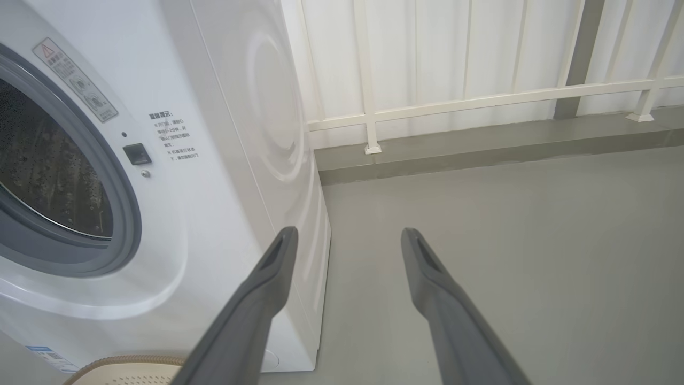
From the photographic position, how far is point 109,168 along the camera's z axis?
282 mm

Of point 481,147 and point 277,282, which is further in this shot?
point 481,147

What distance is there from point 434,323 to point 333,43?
118.3 centimetres

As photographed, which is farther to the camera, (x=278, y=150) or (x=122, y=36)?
(x=278, y=150)

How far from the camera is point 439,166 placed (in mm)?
1083

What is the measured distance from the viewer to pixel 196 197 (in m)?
0.278

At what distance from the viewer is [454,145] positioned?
3.688 ft

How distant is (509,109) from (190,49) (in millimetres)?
1376

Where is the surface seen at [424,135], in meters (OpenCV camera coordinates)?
(0.407, -0.381, 1.278)

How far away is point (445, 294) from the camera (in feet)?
0.249

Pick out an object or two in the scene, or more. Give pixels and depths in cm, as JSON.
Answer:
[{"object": "white railing", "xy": [481, 102], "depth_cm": 105.7}, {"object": "low kerb", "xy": [481, 149], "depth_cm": 104.6}]

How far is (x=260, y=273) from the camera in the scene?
8.2 centimetres

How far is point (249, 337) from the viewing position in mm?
64

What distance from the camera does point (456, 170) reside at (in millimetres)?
1075

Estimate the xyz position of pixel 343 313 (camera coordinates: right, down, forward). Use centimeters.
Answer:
(0.8, 23.2, 61.2)

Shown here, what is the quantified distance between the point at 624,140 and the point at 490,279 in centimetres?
94.1

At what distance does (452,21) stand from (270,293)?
122.0cm

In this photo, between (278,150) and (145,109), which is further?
(278,150)
